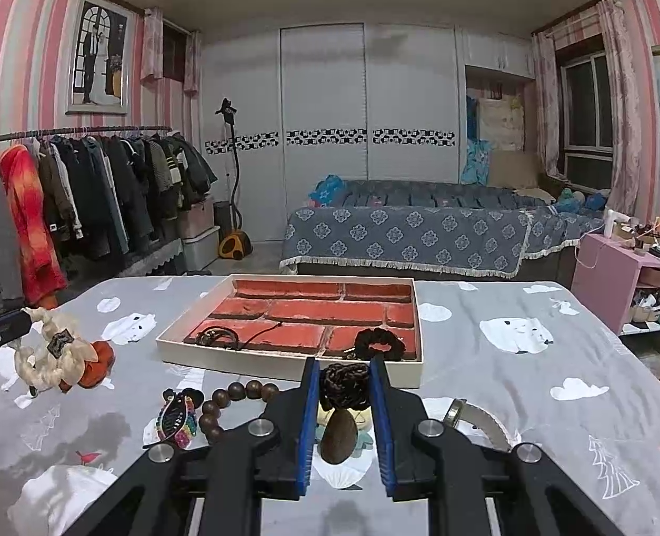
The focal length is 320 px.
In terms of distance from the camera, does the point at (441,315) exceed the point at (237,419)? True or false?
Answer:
true
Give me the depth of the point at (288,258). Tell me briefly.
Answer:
1.7 meters or so.
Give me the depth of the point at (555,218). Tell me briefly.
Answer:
Approximately 1.5 meters.
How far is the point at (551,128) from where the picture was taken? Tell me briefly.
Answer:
The camera is 2.6 meters from the point at (551,128).
